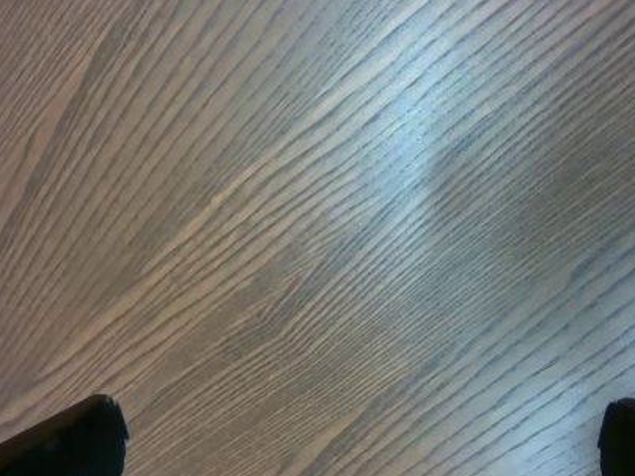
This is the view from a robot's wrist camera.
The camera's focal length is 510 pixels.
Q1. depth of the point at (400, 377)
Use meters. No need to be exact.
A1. approximately 0.32 m

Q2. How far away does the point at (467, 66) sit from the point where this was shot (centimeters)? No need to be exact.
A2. approximately 26 cm

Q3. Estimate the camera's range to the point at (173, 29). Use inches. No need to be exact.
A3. approximately 12 in

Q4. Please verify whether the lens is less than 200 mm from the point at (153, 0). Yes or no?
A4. no

